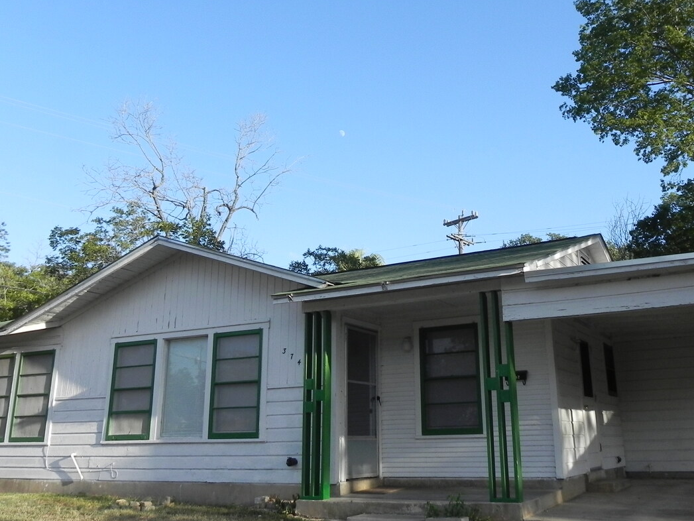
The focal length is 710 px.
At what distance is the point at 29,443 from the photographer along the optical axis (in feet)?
39.5

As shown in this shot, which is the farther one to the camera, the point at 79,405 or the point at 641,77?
the point at 641,77

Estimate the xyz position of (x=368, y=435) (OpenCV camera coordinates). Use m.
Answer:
(0.31, 2.47, 10.15)

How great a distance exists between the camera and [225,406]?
10304 mm

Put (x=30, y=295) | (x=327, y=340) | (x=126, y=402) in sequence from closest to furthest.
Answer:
(x=327, y=340), (x=126, y=402), (x=30, y=295)

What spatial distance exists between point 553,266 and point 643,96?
11.2m

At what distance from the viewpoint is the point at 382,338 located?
34.8ft

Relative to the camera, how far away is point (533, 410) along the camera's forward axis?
906cm

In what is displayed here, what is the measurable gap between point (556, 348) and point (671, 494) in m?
2.49

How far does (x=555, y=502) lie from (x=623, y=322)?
326 cm

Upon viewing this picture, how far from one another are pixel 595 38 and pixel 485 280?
532 inches

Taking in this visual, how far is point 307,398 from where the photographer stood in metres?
9.20

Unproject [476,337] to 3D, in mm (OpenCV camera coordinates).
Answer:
(1811, 1074, 9848)

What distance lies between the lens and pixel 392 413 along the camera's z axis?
10249mm

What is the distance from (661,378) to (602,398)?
1439 mm

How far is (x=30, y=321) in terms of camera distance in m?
11.9

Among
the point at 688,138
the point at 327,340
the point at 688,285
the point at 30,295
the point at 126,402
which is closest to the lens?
the point at 688,285

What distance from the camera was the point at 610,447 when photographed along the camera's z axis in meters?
11.2

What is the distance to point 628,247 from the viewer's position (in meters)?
20.0

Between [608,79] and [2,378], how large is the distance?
15.7m

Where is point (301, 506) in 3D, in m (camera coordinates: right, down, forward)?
(-0.54, 2.95, 8.70)

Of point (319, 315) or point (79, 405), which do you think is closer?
point (319, 315)

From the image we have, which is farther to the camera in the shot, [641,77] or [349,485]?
[641,77]
